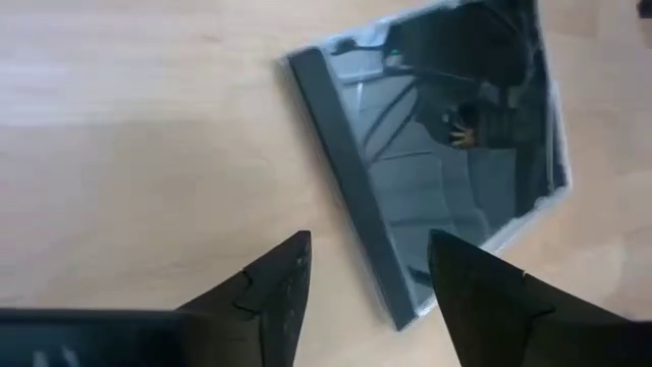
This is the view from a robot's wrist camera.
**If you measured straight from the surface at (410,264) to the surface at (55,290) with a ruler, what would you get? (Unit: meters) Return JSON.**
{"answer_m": 0.14}

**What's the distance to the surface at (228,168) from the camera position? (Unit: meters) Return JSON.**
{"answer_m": 0.12}

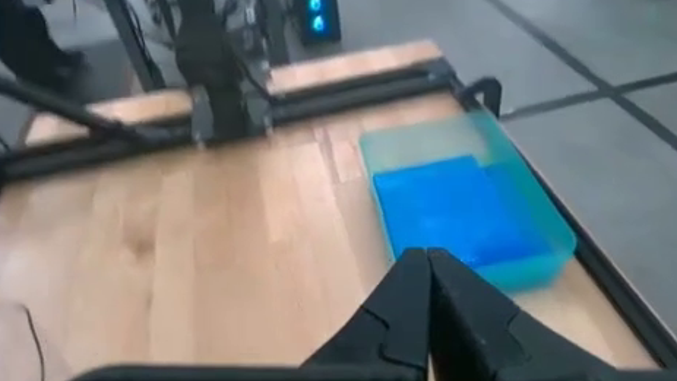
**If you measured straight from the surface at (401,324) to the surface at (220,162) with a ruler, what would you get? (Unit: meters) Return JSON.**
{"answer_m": 0.68}

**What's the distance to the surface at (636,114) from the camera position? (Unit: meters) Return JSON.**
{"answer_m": 2.01}

